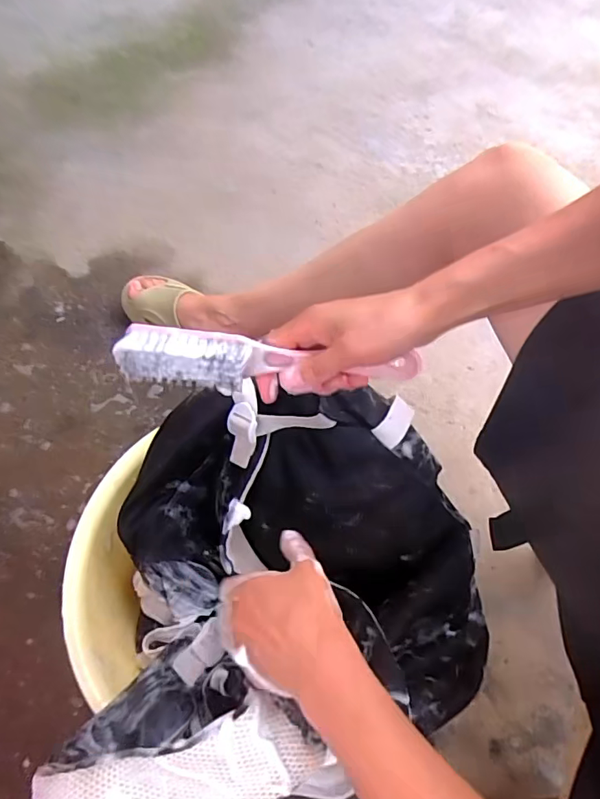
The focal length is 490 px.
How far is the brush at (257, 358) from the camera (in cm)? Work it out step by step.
Edges: (113, 346), (413, 378)
Real size across the line of sight ≈ 20.6 cm
Apparent size = √((413 − 113)² + (378 − 346)²) = 302 px
Distance = focal length × real size / apparent size = 490 × 20.6 / 302 = 33.4 cm
